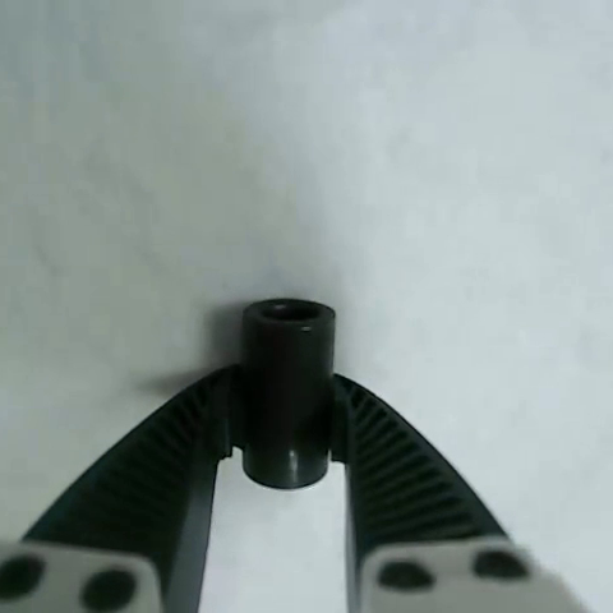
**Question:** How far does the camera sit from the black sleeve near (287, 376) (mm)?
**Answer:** 118 mm, roughly.

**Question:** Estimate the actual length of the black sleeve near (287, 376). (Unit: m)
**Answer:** Best guess, 0.041 m.

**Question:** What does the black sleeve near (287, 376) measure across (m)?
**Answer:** I'd say 0.019 m.

